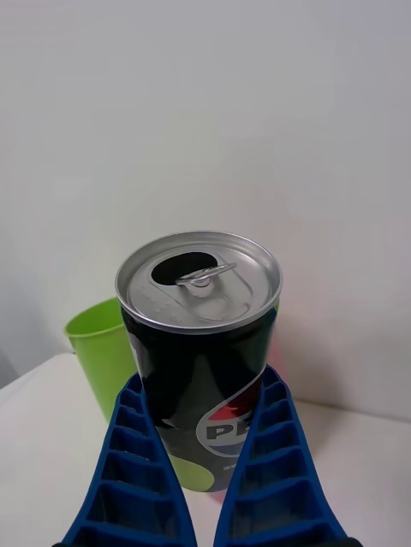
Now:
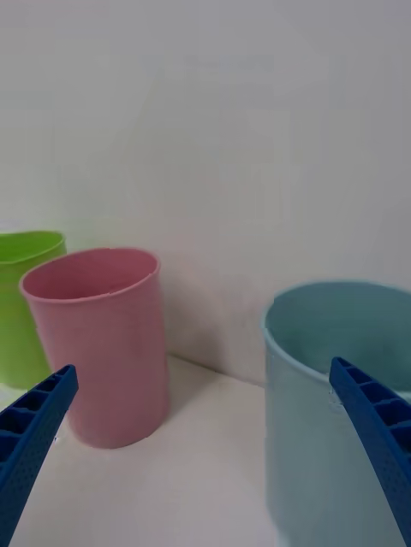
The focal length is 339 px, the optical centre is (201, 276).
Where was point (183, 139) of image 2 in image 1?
[272, 176]
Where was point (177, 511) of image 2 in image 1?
out of view
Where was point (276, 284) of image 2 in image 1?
[398, 302]
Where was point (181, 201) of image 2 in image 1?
[278, 236]
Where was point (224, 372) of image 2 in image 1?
[350, 408]
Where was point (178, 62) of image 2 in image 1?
[258, 107]
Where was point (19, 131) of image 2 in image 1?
[104, 203]
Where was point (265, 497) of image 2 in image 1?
out of view
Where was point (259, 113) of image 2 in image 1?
[353, 133]
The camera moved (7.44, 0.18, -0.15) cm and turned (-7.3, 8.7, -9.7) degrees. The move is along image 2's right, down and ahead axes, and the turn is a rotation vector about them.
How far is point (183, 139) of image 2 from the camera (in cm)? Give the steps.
In image 1: (272, 176)
Lens distortion: small
With the camera's turn undone = (272, 176) rotated by (7.3, -8.7, 9.7) degrees = (241, 140)
Parallax in x = 241 - 183 = 58 px
Pixels from centre = 241 - 201 = 40 px
Depth = (focal length * move right - pixels from centre * move ahead) / parallax = (339 * 7.44 - 40 * (-0.15)) / 58 = (2522.16 - (-6)) / 58 = 2528.16 / 58 = 43.6 cm
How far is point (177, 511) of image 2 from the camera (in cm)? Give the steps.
In image 1: out of view, so can't triangulate
Depth by eye ~ 35.5 cm
